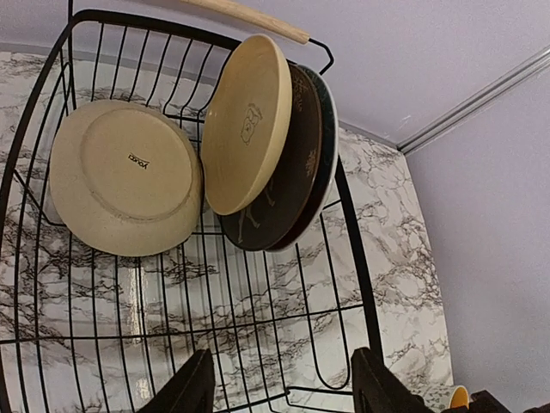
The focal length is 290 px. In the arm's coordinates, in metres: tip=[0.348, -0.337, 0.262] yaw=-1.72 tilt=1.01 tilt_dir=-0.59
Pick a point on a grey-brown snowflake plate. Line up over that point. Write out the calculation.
Grey-brown snowflake plate: pixel (256, 227)
Where the gripper would land: (159, 345)
Gap right in the image ≈ 0.062 m
Gap up in the image ≈ 0.117 m
Image right, in the arm's axes = (cos(yaw), sin(yaw)) = (cos(-1.72), sin(-1.72)) = (-0.149, -0.989)
Image up, in the arm's axes = (-sin(yaw), cos(yaw)) = (0.989, -0.149)
Move = gap right × image right + gap up × image up = 0.062 × (-0.149, -0.989) + 0.117 × (0.989, -0.149) = (0.106, -0.079) m
Target = tip + move = (0.348, -0.337) + (0.106, -0.079) = (0.454, -0.416) m
Length of the move = √(0.106² + (-0.079)²) = 0.132 m
Lined up before the move (within 0.02 m)? 0.132 ≥ 0.02, so no
